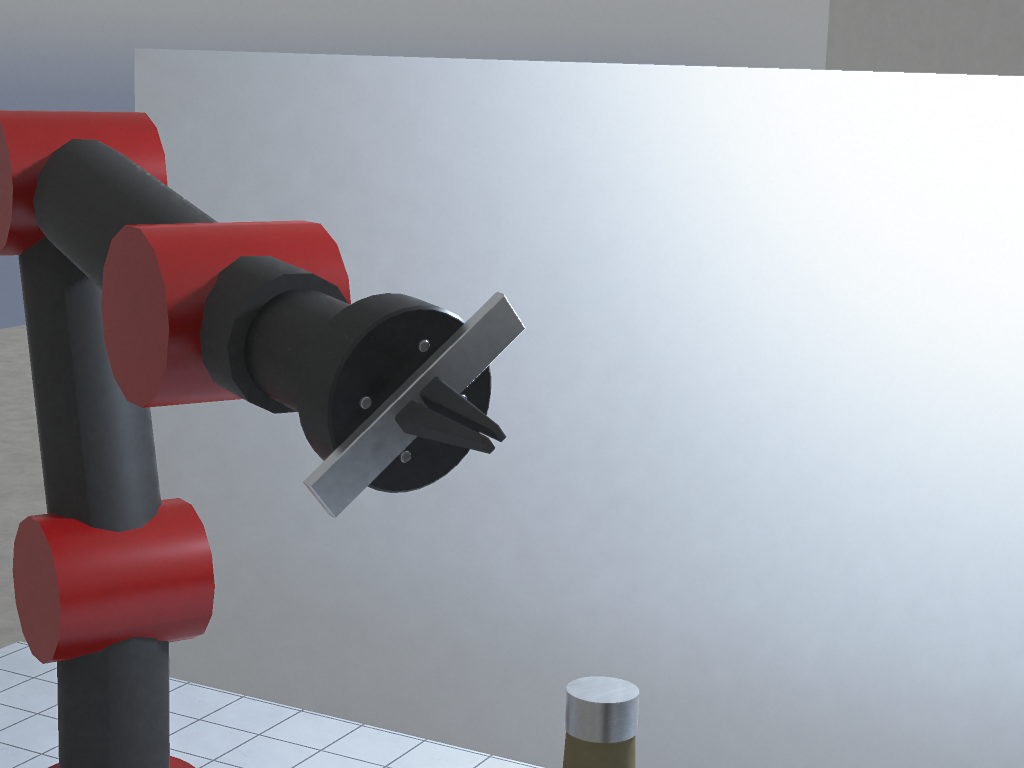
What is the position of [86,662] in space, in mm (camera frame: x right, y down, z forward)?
(-251, 164, 996)

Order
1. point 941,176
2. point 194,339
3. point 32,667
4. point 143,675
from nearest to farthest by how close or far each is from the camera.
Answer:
point 194,339 < point 143,675 < point 941,176 < point 32,667

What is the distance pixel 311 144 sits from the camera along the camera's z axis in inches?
54.51

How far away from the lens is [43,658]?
992 mm

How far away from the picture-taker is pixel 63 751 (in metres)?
1.020

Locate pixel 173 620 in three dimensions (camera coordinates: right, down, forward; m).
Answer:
(-0.201, 0.141, 1.003)

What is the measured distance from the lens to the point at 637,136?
4.104 feet

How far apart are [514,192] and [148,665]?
1.595 feet

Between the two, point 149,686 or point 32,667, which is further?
point 32,667

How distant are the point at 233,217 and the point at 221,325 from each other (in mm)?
687

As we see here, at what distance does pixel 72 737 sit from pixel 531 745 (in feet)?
1.530

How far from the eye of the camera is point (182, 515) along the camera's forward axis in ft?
3.344

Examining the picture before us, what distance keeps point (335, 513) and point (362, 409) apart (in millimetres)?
43

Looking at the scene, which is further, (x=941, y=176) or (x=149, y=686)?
(x=941, y=176)

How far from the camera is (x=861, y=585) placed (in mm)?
1223

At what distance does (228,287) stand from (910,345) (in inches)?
22.74

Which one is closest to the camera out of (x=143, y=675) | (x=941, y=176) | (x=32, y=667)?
(x=143, y=675)

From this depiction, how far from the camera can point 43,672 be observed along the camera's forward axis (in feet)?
4.348

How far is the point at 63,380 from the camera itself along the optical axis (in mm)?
994

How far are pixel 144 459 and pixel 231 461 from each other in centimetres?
46.3

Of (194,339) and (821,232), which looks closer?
(194,339)

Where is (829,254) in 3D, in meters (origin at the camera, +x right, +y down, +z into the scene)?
(0.225, -0.092, 1.197)

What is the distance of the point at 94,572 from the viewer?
97.0cm
